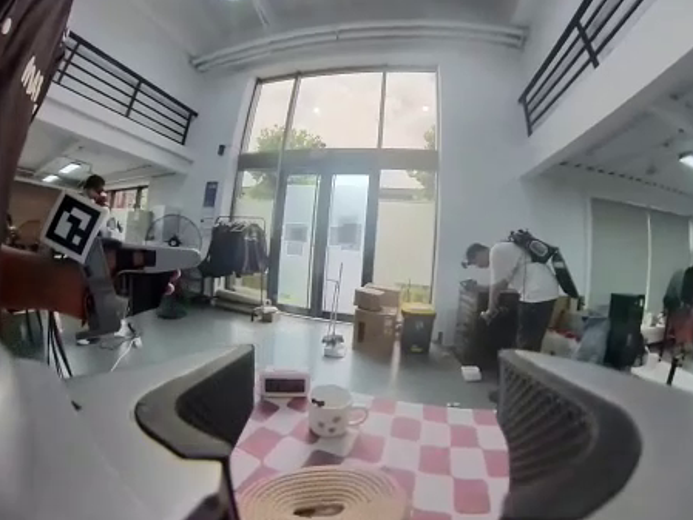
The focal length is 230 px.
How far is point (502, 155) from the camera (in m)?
2.943
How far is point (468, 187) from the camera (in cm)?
302.1
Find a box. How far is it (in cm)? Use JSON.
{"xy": [372, 326], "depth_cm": 251.0}
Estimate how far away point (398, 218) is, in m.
3.426
